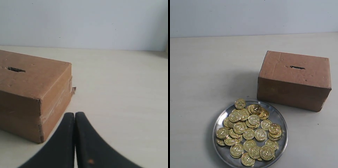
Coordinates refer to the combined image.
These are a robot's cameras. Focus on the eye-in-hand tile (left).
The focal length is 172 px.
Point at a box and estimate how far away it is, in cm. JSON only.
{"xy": [12, 94], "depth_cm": 28.2}
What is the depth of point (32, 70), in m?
0.342
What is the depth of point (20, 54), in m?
0.401
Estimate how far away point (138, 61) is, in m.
0.600
